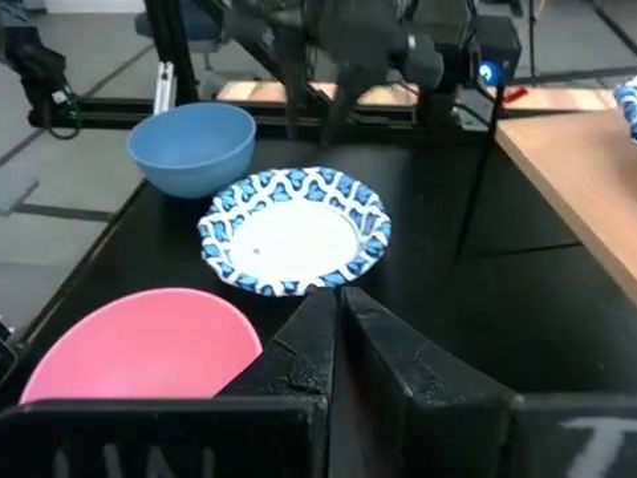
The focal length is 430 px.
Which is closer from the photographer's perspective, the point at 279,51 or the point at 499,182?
the point at 279,51

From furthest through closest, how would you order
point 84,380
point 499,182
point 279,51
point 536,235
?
1. point 499,182
2. point 536,235
3. point 279,51
4. point 84,380

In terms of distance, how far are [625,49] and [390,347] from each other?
3855 millimetres

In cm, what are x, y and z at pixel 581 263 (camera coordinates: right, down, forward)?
(25.6, 2.4, 42.5)

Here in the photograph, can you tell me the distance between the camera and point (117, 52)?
3.220 m

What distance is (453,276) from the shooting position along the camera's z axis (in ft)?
1.373

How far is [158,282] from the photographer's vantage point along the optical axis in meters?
0.425

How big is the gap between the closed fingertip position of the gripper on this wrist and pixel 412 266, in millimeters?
333

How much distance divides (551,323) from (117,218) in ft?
1.537

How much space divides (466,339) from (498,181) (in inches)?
9.62

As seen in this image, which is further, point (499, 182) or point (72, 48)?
point (72, 48)

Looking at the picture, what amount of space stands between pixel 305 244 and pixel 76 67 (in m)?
3.364

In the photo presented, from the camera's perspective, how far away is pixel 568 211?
262 millimetres

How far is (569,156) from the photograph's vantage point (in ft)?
0.987

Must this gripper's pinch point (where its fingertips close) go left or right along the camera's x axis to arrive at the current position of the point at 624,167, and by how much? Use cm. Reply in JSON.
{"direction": "right", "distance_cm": 19.3}

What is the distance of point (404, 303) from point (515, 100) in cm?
46.1

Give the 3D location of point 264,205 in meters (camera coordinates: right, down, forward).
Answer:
(-0.061, -0.038, 0.484)

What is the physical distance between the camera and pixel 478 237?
1.506 ft

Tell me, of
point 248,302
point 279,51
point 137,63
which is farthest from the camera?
point 137,63

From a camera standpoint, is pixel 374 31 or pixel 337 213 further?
pixel 337 213

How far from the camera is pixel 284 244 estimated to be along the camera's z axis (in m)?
0.453

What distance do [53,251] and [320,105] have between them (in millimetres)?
1640

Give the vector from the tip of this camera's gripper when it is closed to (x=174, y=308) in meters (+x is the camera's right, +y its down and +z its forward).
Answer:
(-0.116, 0.034, 0.213)

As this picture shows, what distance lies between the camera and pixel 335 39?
0.325 meters

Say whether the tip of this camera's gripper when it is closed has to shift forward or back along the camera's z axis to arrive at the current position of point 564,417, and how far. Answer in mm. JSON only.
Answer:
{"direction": "back", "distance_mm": 74}

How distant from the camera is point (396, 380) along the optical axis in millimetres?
66

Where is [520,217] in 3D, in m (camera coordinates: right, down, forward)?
(0.222, -0.024, 0.480)
